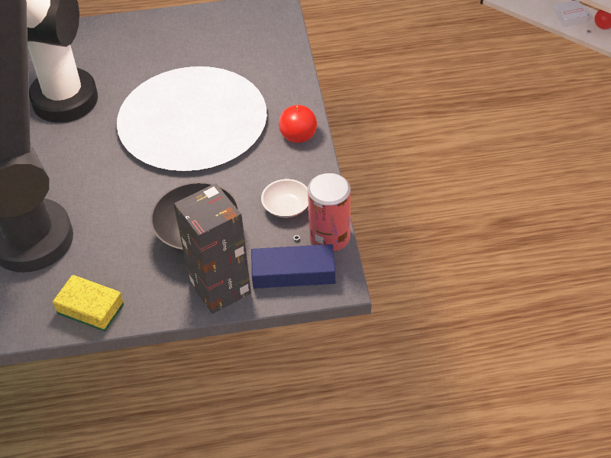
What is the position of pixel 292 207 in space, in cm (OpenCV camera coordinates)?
(-2.2, -3.6, 164.0)

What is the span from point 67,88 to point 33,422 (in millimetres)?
785

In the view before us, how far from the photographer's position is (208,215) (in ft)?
4.553

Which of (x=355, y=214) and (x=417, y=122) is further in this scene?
(x=417, y=122)

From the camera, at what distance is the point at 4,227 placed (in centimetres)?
153.6

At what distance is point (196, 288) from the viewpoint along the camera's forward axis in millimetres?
1523

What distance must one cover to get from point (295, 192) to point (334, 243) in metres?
0.141

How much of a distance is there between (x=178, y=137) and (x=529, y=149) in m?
1.194

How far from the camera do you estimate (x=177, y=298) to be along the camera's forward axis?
1532 mm

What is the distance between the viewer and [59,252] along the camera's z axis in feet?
5.173

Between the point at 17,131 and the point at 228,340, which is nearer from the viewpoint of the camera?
the point at 17,131

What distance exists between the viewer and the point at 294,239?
159.5 centimetres

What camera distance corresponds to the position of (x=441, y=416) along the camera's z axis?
2118 millimetres

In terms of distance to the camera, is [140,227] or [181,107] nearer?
[140,227]

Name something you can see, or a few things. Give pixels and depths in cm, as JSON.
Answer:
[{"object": "box", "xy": [214, 247], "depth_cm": 140.3}, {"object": "bowl", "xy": [285, 198], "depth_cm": 165.4}]

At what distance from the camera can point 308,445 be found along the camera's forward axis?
2.083m

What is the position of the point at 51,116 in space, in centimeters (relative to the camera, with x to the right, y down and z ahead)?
(-45.8, -20.3, 177.7)

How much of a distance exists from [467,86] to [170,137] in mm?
1265
